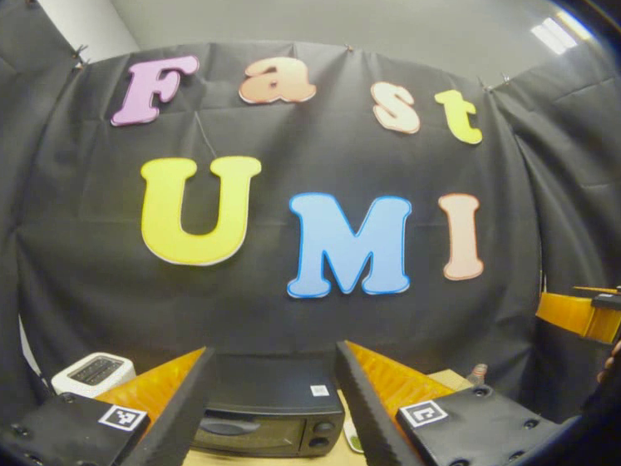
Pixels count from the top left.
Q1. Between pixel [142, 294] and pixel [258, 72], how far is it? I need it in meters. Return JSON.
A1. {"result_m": 0.887}

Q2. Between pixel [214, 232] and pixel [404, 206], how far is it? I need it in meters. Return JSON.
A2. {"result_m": 0.547}

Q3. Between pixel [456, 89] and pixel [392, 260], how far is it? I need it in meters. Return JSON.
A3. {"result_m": 0.904}

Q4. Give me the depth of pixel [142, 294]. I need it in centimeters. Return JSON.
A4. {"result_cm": 61.9}

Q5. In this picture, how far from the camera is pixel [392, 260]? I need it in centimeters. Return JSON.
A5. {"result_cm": 74.2}

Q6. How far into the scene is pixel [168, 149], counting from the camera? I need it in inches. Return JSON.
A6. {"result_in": 26.5}

